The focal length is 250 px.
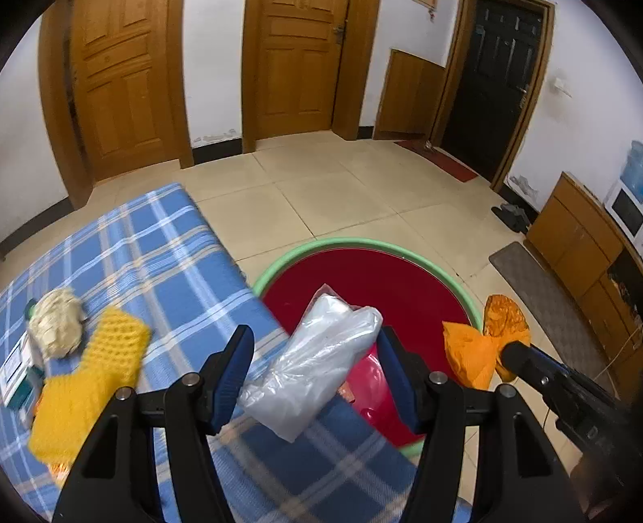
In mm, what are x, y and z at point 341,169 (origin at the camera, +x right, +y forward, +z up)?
(131, 1539, 600)

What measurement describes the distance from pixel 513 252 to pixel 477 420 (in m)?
1.605

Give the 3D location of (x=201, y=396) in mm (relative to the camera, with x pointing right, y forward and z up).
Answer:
(-40, 67, -45)

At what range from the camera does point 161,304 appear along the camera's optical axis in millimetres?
182

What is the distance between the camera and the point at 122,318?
0.150 meters

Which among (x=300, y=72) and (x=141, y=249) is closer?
(x=141, y=249)

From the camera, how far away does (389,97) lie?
1754mm

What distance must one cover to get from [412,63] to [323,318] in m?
2.372

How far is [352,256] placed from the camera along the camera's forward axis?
0.302 m

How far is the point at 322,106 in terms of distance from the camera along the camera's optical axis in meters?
1.854

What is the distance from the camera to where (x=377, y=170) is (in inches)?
63.15

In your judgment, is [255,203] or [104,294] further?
[255,203]

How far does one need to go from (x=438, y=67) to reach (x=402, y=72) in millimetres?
491

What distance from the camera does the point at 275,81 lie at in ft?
4.845

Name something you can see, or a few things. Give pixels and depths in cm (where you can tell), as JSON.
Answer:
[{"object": "doormat", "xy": [552, 302]}, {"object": "checked tablecloth", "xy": [159, 257], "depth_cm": 21.6}]

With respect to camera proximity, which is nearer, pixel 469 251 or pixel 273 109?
pixel 469 251

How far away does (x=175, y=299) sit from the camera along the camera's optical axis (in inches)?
7.38

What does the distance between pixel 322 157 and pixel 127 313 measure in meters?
1.663
